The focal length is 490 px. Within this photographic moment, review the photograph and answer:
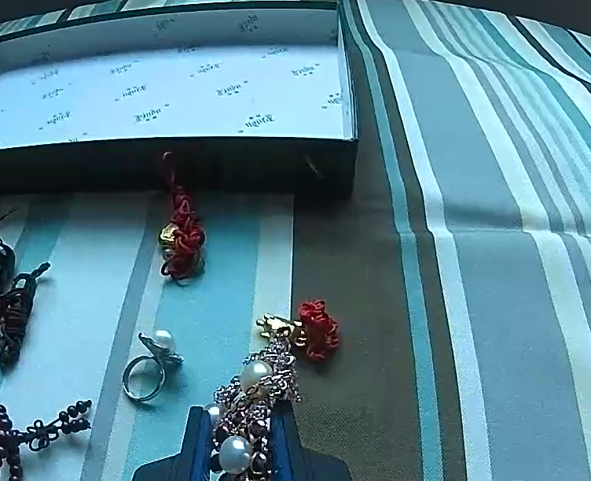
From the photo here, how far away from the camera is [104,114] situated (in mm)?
317

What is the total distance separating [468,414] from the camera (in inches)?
6.66

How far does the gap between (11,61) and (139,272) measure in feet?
1.107

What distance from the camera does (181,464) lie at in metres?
0.089

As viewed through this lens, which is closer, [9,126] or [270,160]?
[270,160]

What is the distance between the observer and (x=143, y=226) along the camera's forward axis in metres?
0.239

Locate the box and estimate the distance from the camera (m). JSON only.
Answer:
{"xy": [117, 175], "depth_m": 0.249}

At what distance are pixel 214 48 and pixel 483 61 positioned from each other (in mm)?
235

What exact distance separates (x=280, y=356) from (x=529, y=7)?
898 millimetres

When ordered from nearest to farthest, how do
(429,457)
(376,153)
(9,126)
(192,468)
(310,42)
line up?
(192,468), (429,457), (376,153), (9,126), (310,42)

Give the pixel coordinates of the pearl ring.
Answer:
(150, 368)

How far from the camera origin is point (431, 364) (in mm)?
184

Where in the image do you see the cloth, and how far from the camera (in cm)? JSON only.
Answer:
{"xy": [589, 286], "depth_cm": 21.0}

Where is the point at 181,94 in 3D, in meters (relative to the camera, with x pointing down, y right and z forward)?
(-0.108, -0.080, 0.332)

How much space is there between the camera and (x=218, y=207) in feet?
0.812

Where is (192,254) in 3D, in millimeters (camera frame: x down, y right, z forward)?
(6, -47, 215)

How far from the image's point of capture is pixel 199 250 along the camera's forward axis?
8.57 inches

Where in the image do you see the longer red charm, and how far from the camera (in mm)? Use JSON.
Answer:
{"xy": [184, 238], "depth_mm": 217}

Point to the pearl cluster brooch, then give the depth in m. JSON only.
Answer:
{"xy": [244, 443], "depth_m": 0.104}

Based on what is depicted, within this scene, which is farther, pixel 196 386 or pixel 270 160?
pixel 270 160

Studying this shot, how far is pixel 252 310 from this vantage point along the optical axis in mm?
203

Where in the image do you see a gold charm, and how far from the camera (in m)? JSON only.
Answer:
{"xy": [310, 329], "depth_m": 0.185}

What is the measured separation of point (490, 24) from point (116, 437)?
569 millimetres
